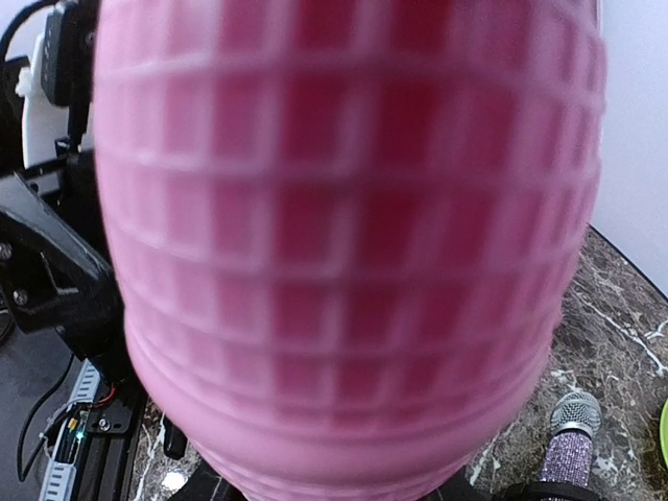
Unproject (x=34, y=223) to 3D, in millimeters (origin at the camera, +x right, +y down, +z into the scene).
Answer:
(-96, -9, 92)

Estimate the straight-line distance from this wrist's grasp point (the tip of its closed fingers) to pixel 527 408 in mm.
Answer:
301

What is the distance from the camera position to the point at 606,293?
382mm

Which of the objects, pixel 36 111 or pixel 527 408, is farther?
pixel 527 408

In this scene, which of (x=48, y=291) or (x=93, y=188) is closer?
(x=48, y=291)

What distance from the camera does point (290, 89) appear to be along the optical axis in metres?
0.03

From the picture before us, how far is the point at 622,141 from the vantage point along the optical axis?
16.20 inches

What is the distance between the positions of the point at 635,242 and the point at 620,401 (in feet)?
1.00

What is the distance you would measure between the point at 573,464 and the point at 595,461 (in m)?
0.08

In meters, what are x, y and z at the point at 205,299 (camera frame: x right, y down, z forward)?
(-0.015, 0.006, 0.044)

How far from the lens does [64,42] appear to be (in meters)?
0.10

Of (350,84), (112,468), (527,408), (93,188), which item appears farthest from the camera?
(527,408)

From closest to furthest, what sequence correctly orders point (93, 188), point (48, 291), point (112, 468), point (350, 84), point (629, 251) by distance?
1. point (350, 84)
2. point (112, 468)
3. point (48, 291)
4. point (93, 188)
5. point (629, 251)

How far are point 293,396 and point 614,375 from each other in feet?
1.38

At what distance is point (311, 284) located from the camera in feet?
0.14

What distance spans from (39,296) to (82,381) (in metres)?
0.38

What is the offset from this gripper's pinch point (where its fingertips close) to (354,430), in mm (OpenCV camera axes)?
(4, -25, -44)

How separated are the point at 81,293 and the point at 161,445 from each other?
0.05 m

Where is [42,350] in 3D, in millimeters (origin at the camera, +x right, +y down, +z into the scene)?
(-466, 163, 447)

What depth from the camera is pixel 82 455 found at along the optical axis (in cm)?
29.9

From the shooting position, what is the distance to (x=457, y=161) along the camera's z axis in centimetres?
3.6

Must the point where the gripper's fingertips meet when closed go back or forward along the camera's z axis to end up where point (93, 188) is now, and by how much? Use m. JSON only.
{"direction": "forward", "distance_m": 0.053}

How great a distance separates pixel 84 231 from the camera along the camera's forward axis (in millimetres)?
153

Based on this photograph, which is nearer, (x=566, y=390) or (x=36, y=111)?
(x=36, y=111)

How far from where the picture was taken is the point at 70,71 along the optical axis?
113 mm

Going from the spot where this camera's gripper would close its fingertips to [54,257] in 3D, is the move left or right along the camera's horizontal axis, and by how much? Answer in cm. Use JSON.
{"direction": "left", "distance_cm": 8.7}

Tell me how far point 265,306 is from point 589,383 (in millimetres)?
406
